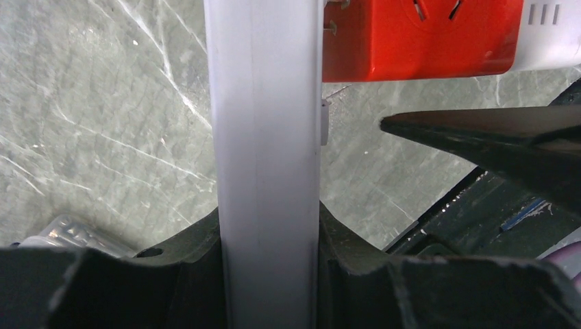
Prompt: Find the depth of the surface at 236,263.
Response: 3.5 in

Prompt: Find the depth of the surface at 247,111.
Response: 3.0 in

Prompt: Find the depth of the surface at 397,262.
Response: 1.5 in

